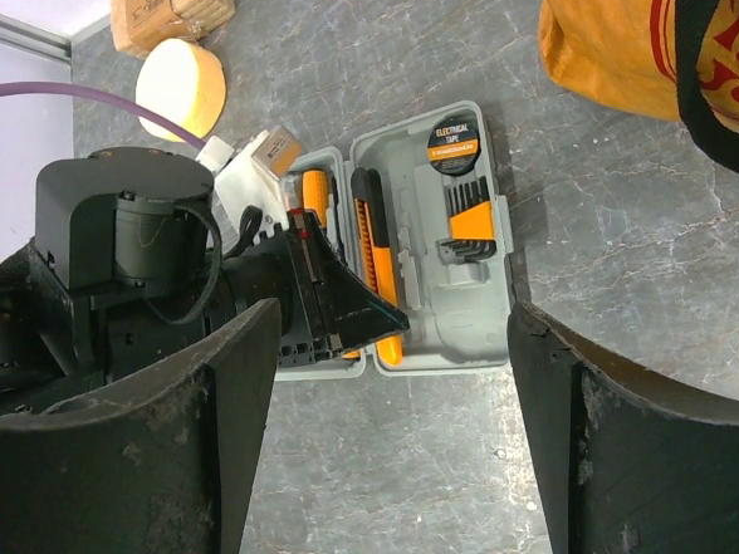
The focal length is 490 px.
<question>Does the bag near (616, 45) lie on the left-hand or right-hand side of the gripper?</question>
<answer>Right.</answer>
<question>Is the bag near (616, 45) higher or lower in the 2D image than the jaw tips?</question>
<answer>Higher.</answer>
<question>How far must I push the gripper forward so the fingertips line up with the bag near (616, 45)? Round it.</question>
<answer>17 cm.</answer>
